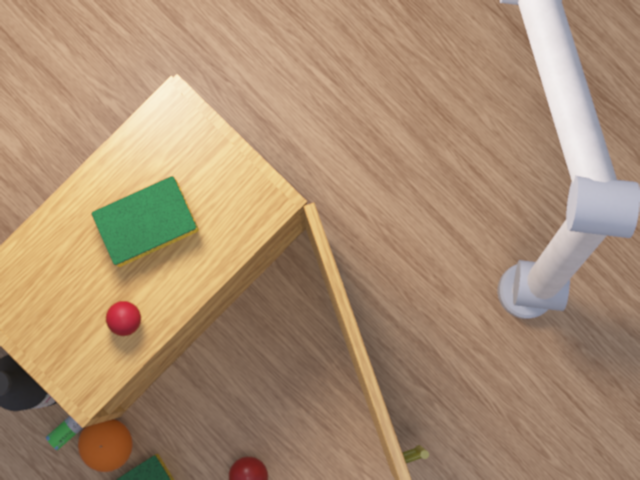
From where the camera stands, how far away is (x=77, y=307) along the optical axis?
5.637ft

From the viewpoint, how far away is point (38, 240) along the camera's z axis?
1.725 m

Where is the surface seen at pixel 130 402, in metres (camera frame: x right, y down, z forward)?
(-0.271, 0.232, 2.016)

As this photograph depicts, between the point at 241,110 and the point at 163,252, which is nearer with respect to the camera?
the point at 163,252

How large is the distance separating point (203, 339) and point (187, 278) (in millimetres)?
330

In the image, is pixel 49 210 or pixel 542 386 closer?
pixel 49 210

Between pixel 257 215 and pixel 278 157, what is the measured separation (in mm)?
344

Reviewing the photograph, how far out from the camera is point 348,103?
2.066 meters

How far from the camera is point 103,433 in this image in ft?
6.425

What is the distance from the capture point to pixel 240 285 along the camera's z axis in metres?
2.030

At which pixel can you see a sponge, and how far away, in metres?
(144, 221), 1.689 metres

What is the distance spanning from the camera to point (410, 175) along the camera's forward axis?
2.057 meters

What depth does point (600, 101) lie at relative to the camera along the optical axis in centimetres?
206.6

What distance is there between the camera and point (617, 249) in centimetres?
204.7

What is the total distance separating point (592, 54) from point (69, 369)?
901 mm

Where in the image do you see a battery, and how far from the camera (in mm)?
[63, 433], 1999 mm

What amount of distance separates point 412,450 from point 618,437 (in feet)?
1.069

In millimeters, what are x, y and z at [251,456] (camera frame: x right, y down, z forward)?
(-97, 307, 1996)
